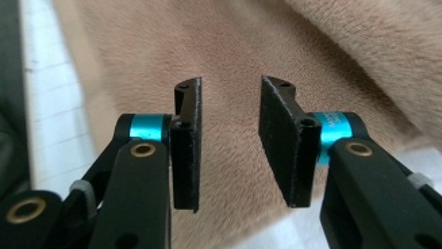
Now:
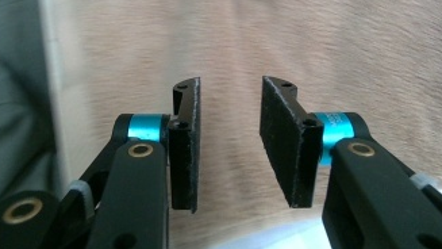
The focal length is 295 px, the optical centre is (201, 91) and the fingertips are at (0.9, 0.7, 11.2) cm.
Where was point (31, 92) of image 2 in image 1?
[12, 119]
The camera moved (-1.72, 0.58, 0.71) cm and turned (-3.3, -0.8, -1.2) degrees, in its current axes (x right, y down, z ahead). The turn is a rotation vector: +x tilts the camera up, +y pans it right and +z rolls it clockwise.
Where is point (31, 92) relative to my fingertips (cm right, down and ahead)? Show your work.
Match in image 1: (12, 119)
Lens distortion: small
Without the rotation = (12, 119) rotated by (3.3, 0.8, 1.2) degrees = (18, 98)
Disparity in x = 18 − 31 = -13 px
Pixels from centre = 18 − 201 = -183 px
Depth = (focal length × move right − pixels from centre × move ahead) / disparity = (295 × (-1.72) − (-183) × 0.71) / (-13) = (-507.4 − (-129.93)) / (-13) = -377.47 / (-13) = 29.0 cm
Right of the camera = (x − centre x) × depth / focal length = (31 − 201) × 29.0 / 295 = -16.7 cm
Down from the camera = (y − centre y) × depth / focal length = (92 − 91) × 29.0 / 295 = 0.1 cm
Offset = (right, down, depth) − fingertips = (-16.7, 0.1, 29.0) − (0.9, 0.7, 11.2) = (-17.6, -0.6, 17.8) cm
Between the fingers? no
